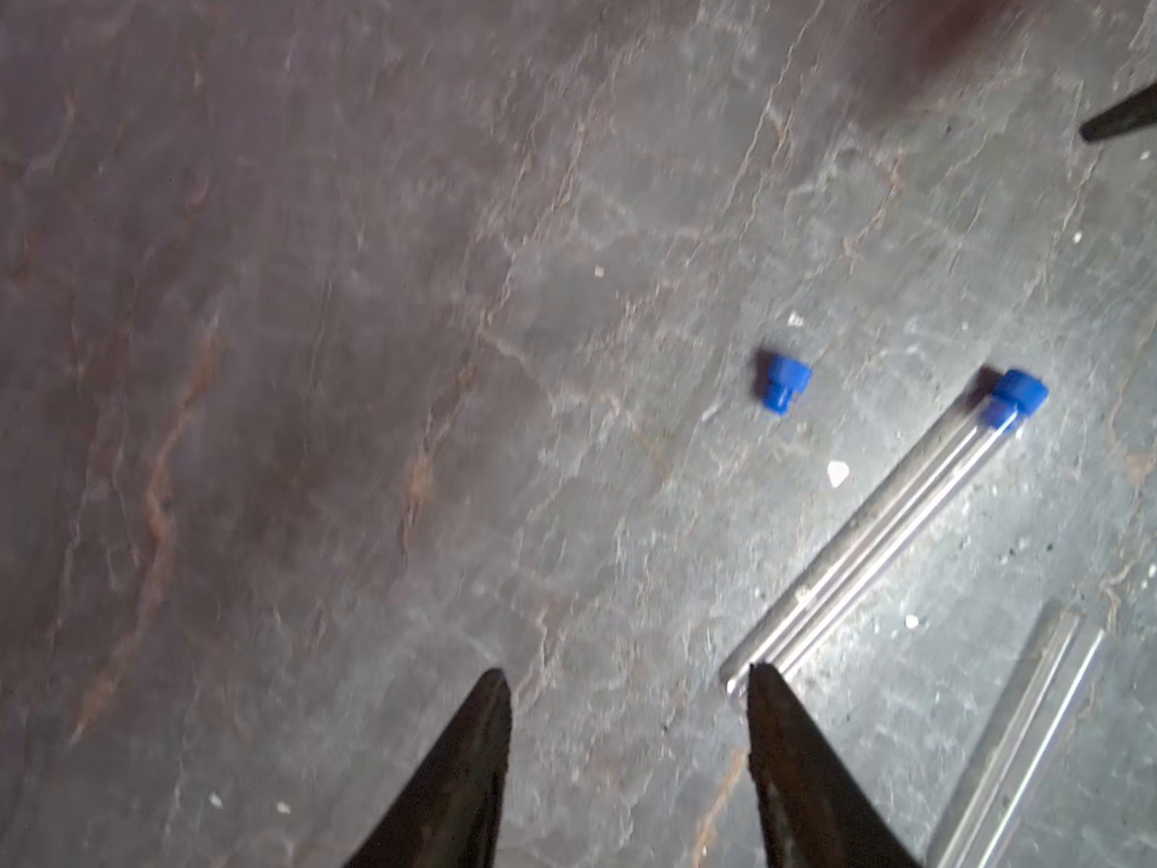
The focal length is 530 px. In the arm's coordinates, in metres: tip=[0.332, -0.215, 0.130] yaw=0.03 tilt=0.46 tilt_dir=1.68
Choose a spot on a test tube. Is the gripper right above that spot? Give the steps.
Test tube: pixel (941, 464)
Where the gripper would land: (644, 525)
Gap right in the picture ≈ 0.119 m
Gap up in the picture ≈ 0.023 m
Picture right, in the arm's axes = (cos(yaw), sin(yaw)) = (cos(0.03), sin(0.03)) = (1.000, 0.030)
Picture up, in the arm's axes = (-sin(yaw), cos(yaw)) = (-0.030, 1.000)
Move = gap right × picture right + gap up × picture up = 0.119 × (1.000, 0.030) + 0.023 × (-0.030, 1.000) = (0.118, 0.027) m
Goal = tip + move = (0.332, -0.215) + (0.118, 0.027) = (0.450, -0.188) m
Distance to move = √(0.118² + 0.027²) = 0.121 m
Lined up (within 0.02 m)? 0.121 ≥ 0.02, so no
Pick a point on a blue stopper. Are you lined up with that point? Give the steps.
Blue stopper: pixel (788, 375)
Where the gripper would land: (644, 525)
Gap right in the picture ≈ 0.057 m
Gap up in the picture ≈ 0.057 m
Picture right, in the arm's axes = (cos(yaw), sin(yaw)) = (cos(0.03), sin(0.03)) = (1.000, 0.030)
Picture up, in the arm's axes = (-sin(yaw), cos(yaw)) = (-0.030, 1.000)
Move = gap right × picture right + gap up × picture up = 0.057 × (1.000, 0.030) + 0.057 × (-0.030, 1.000) = (0.055, 0.059) m
Goal = tip + move = (0.332, -0.215) + (0.055, 0.059) = (0.387, -0.156) m
Distance to move = √(0.055² + 0.059²) = 0.081 m
Lined up (within 0.02 m)? 0.081 ≥ 0.02, so no
